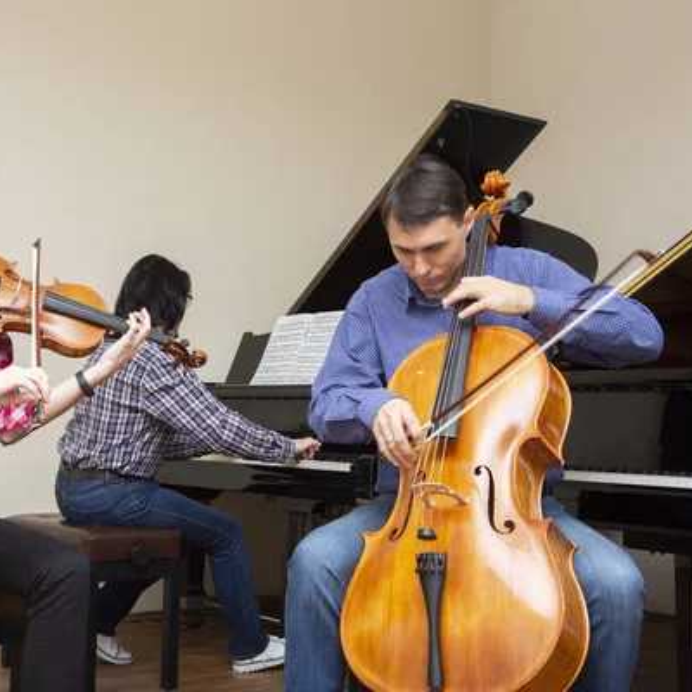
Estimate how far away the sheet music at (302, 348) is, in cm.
327.0
